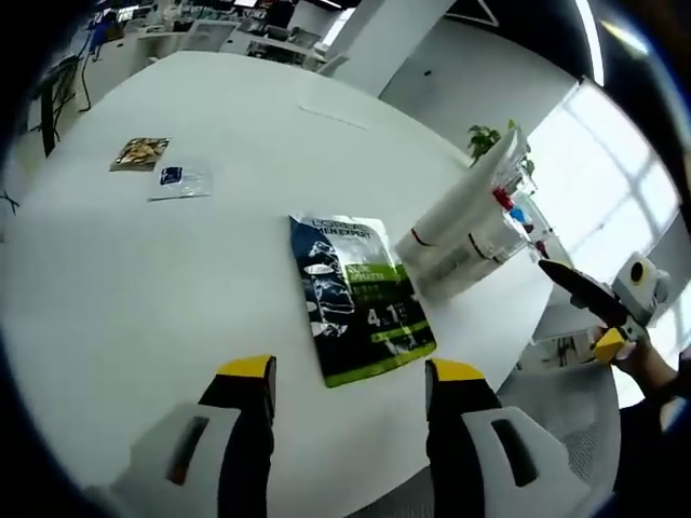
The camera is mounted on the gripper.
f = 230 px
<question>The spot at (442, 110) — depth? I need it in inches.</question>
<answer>93.6 inches.</answer>
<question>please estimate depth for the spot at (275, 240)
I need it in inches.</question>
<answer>7.4 inches.</answer>
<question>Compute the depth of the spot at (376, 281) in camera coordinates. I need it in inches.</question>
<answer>8.2 inches.</answer>
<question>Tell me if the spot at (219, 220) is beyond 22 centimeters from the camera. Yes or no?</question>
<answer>No.</answer>
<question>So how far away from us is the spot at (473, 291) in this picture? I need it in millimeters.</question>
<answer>306 millimeters.</answer>
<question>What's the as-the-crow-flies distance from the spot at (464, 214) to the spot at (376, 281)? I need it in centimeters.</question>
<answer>11.0 centimeters.</answer>
